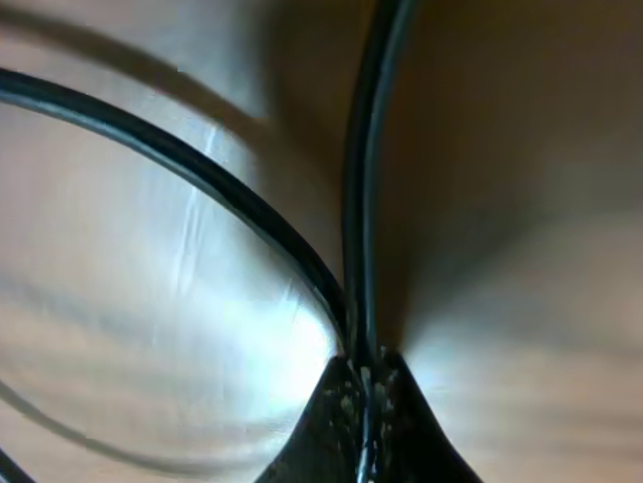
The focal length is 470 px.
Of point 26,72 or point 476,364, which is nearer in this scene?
point 26,72

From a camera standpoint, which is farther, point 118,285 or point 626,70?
point 118,285

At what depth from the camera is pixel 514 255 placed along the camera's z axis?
0.079 metres

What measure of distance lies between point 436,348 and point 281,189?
4.5 centimetres

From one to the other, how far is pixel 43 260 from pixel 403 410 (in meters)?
0.071

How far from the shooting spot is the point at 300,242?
3.20 inches

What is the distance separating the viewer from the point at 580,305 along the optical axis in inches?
3.30

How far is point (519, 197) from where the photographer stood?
0.073m

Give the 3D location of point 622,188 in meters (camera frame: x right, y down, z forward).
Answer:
(0.049, -0.009, 0.072)

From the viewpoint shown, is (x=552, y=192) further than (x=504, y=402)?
No

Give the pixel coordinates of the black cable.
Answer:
[361,195]

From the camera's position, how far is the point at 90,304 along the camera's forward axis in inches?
3.77

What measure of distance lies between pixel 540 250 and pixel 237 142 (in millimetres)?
54

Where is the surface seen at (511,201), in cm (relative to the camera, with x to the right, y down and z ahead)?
(3.1, -0.7, 7.4)

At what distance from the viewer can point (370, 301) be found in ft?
0.278

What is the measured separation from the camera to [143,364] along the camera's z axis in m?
0.104

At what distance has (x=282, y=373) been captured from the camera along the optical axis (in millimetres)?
99
